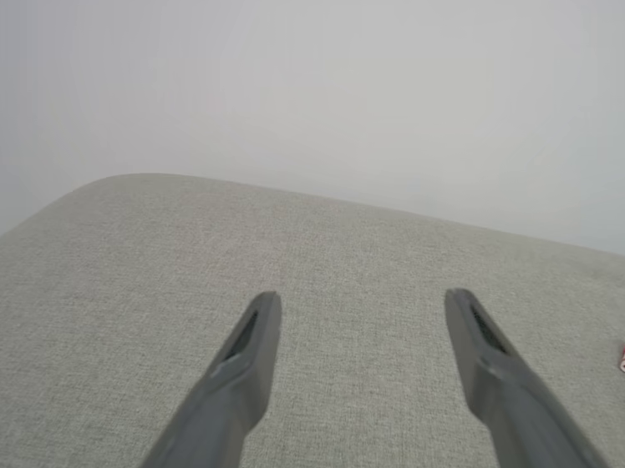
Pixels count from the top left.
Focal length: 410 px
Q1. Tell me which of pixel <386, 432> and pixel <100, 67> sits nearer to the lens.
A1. Going with pixel <386, 432>.

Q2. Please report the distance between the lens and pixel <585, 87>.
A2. About 21.9 inches from the camera.

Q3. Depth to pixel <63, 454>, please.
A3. It's about 8.2 inches away.

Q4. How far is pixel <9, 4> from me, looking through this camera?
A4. Somewhere near 23.4 inches.

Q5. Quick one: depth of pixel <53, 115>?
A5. 26.4 inches from the camera.

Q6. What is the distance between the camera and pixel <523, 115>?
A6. The depth is 23.1 inches.

